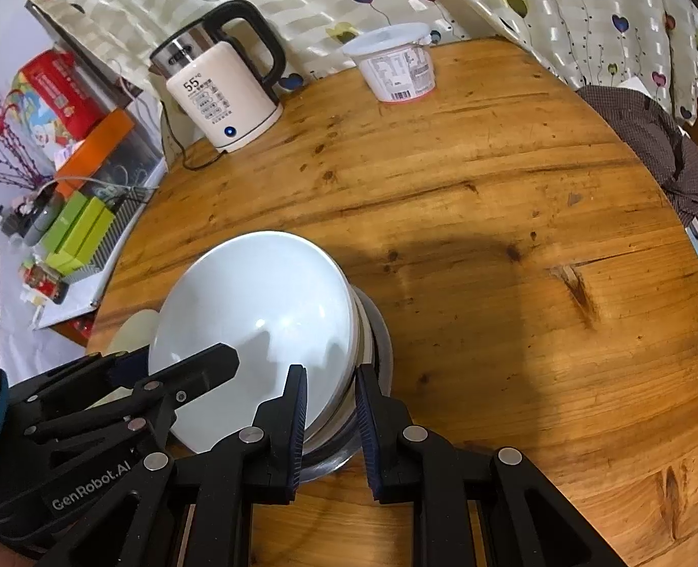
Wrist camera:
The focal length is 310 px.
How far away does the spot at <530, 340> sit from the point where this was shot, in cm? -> 16.2
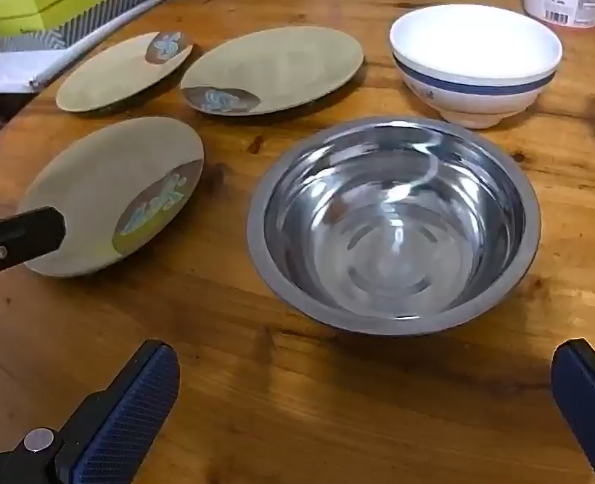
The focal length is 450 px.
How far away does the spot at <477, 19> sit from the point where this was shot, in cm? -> 27.2
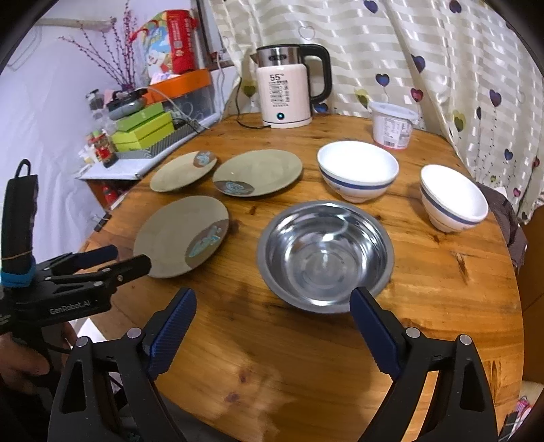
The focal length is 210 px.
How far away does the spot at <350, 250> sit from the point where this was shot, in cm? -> 21.2
